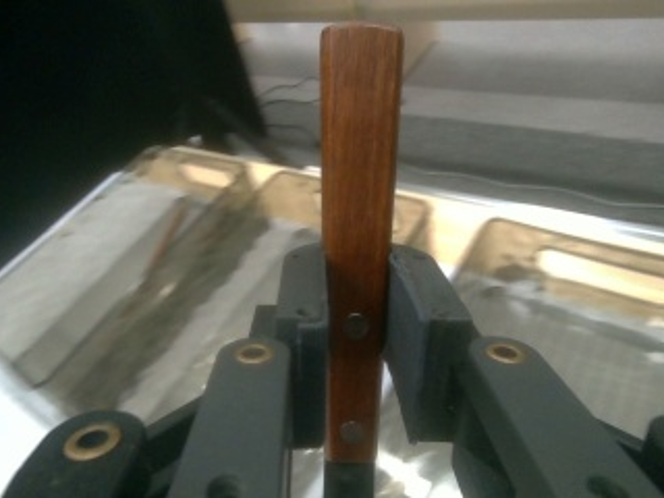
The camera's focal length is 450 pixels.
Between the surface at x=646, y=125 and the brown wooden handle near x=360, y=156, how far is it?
172.2 centimetres
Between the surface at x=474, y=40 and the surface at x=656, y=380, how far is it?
208.5 centimetres
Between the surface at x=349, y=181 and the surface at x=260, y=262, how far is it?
36.7 centimetres
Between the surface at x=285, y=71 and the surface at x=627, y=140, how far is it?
141.8 centimetres
